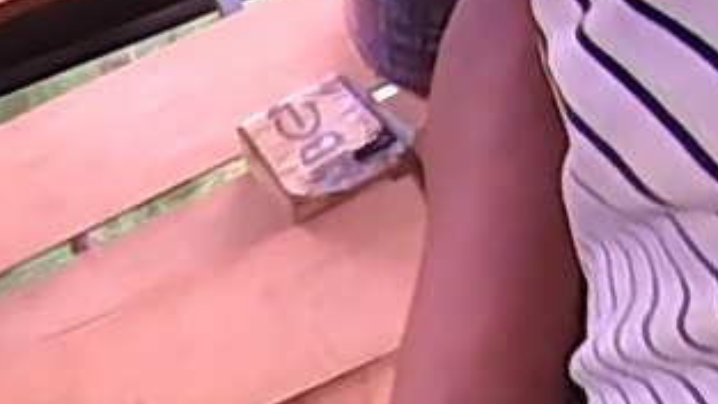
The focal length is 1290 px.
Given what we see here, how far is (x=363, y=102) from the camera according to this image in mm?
1492

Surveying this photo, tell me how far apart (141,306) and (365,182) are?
0.298 meters

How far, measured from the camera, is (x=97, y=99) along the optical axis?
1.580 metres

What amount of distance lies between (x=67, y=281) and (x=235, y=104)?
29.9 centimetres

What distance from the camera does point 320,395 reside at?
56.85 inches

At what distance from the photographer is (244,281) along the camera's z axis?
1.505 m

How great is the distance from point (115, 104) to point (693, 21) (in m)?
1.377

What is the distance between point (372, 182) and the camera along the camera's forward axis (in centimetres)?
151.2

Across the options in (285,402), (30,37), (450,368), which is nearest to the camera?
(450,368)

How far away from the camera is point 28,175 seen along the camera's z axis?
1.557 meters

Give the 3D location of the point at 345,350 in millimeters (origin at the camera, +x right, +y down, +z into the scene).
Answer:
(-16, 166, 1460)

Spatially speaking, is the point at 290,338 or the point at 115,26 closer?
the point at 290,338

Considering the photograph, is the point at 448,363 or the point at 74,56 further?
the point at 74,56

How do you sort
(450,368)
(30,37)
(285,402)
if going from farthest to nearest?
(30,37) → (285,402) → (450,368)

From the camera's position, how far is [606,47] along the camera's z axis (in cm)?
28.5

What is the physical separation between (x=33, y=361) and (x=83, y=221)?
0.603 ft

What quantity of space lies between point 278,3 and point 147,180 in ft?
1.069

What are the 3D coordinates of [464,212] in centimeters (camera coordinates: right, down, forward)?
(3.5, 0.3, 42.6)

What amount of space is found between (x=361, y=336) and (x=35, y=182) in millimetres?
441

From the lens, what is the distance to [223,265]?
152.1 centimetres

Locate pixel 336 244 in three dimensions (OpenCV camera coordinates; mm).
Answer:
(-27, 50, 1520)

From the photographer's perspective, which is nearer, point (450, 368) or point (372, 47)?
point (450, 368)

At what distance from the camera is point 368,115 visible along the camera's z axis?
148.3cm
